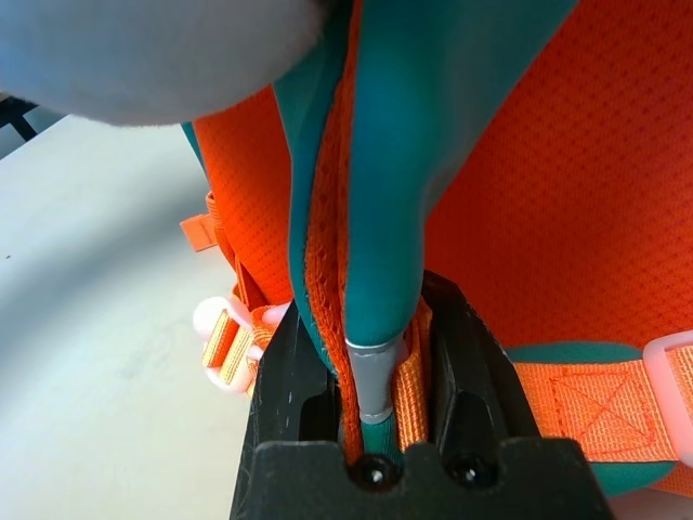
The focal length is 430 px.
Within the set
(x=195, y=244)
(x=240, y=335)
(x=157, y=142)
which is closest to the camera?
(x=240, y=335)

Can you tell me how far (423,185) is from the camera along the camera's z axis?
66 mm

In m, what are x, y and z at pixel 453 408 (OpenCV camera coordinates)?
(0.020, 0.026, 0.074)

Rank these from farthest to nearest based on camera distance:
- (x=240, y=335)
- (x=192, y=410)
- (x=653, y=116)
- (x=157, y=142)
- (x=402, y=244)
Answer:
(x=157, y=142)
(x=192, y=410)
(x=240, y=335)
(x=653, y=116)
(x=402, y=244)

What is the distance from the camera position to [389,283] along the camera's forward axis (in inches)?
2.78

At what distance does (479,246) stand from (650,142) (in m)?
0.048

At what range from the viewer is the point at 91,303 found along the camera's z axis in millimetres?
321

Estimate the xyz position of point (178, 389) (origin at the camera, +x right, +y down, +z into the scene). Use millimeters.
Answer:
(-92, 74, 243)

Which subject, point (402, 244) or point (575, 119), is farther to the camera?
point (575, 119)

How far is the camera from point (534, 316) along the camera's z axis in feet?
0.442

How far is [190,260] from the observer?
0.326 m

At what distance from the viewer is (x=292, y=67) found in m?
0.061

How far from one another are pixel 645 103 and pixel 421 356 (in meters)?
0.078

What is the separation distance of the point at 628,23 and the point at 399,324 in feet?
0.267

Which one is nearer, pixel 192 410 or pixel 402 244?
pixel 402 244

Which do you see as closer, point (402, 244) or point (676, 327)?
point (402, 244)

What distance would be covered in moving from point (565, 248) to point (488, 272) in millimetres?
22

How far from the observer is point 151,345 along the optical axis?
27.3 centimetres

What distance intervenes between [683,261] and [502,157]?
5.8 cm

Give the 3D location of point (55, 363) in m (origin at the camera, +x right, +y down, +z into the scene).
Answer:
(-0.191, 0.070, 0.285)

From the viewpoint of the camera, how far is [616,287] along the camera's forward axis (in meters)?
0.124

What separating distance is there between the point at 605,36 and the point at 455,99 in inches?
2.16

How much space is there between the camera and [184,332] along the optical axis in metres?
0.274
